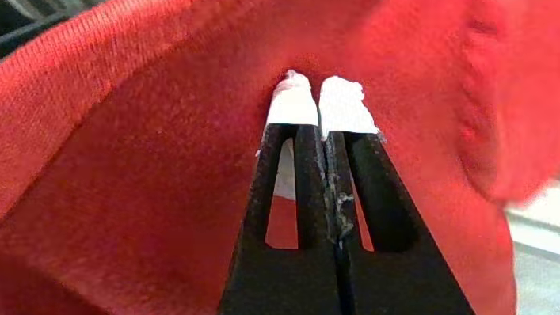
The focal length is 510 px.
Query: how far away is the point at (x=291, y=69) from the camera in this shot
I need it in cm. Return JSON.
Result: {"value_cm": 12.9}
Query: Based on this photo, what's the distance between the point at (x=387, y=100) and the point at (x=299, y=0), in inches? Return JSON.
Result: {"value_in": 1.9}
